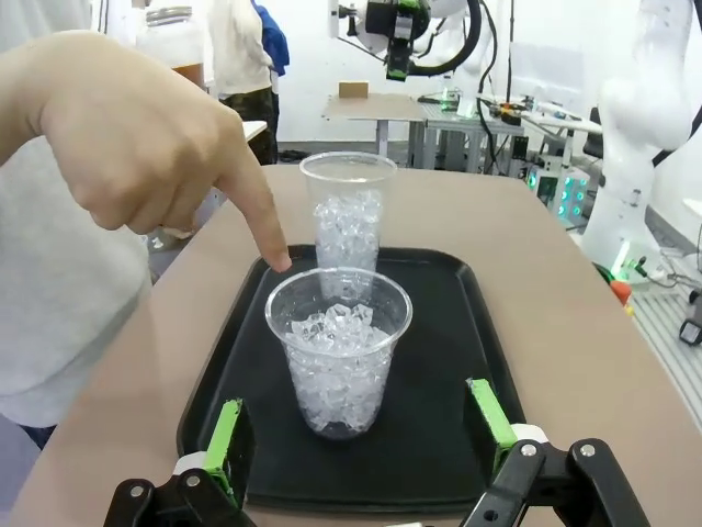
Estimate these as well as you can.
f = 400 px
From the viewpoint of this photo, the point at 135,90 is 14.5 centimeters away.
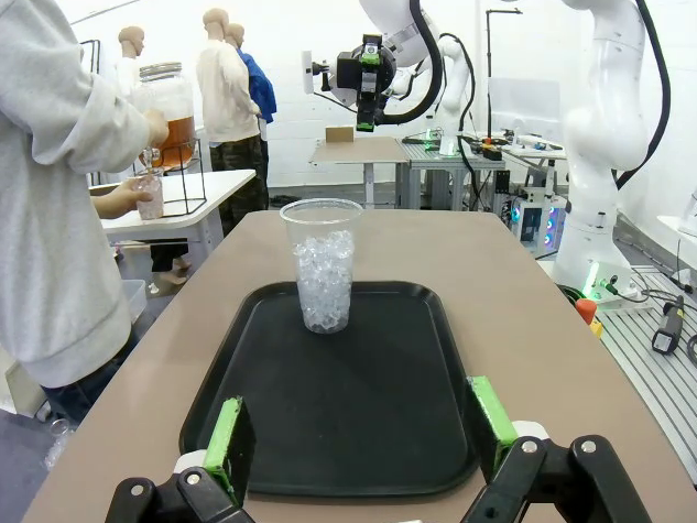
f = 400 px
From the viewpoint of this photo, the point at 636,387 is 49.9 centimeters away.
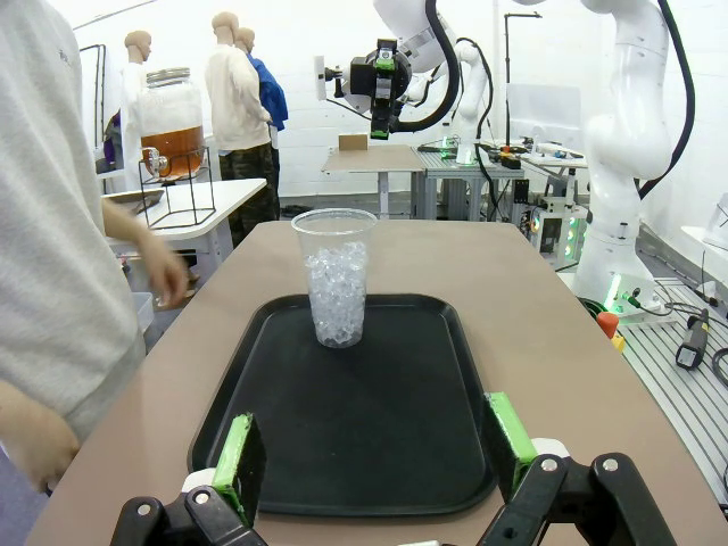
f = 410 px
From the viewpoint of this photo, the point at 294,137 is 396.0 centimeters away.
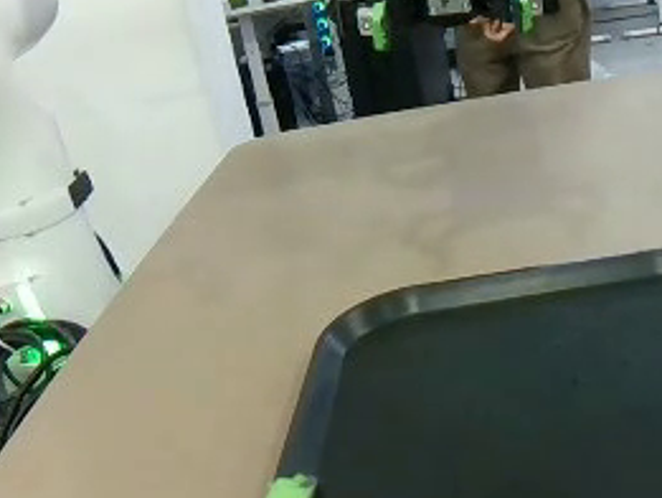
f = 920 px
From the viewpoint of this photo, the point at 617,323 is 50.2 centimeters away.
